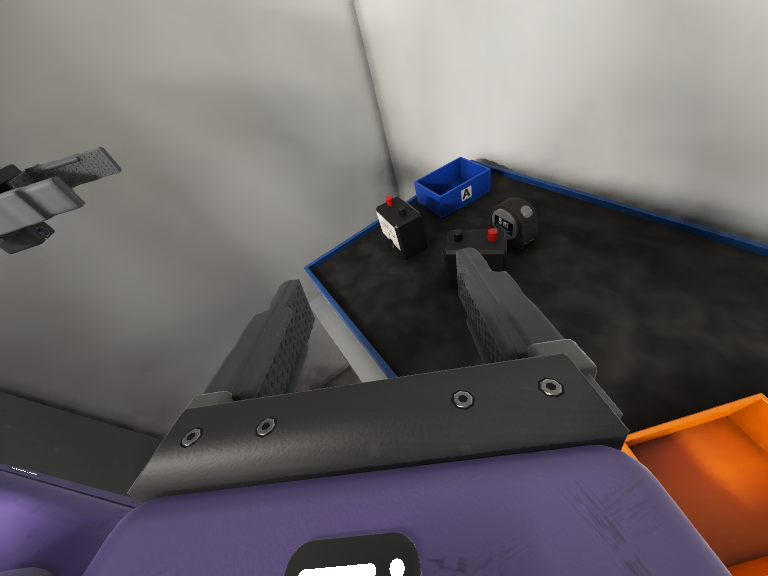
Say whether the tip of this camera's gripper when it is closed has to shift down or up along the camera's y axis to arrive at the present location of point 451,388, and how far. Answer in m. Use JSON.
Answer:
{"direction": "down", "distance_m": 0.023}

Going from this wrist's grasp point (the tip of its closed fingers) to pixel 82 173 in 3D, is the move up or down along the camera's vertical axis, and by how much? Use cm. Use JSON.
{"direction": "up", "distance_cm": 13.7}

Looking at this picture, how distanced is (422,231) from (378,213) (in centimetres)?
8.4

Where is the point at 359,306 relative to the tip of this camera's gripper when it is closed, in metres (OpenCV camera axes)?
(-0.039, 0.031, 0.308)

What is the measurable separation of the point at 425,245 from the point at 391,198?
100 mm

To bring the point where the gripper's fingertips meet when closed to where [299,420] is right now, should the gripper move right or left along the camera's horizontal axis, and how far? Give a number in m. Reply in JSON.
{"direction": "left", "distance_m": 0.017}

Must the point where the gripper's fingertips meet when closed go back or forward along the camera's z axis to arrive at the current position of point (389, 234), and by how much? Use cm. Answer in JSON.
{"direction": "forward", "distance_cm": 34.4}

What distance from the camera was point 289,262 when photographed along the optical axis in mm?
970

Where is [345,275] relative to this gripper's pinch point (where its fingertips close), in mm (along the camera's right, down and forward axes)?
(-70, -23, 366)

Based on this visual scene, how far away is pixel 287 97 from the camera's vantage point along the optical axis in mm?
719

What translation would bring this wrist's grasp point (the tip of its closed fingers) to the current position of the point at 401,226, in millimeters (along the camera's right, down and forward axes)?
(30, -98, 294)

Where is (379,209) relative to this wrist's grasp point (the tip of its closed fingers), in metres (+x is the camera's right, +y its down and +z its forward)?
(-0.006, -0.136, 0.334)

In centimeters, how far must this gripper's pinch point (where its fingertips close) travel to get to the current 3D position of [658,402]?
32.4

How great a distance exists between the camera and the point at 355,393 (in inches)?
2.56

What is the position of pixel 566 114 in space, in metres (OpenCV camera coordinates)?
(0.299, -0.284, 0.458)

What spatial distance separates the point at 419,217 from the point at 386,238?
9.9cm

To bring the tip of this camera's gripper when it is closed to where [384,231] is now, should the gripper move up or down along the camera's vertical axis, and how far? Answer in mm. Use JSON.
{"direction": "up", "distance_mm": 104}

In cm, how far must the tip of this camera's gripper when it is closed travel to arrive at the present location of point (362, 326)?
28.8

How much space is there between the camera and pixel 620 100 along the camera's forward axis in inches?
15.49

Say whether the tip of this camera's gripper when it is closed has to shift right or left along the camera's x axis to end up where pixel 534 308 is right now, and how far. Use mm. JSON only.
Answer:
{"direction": "right", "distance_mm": 52}
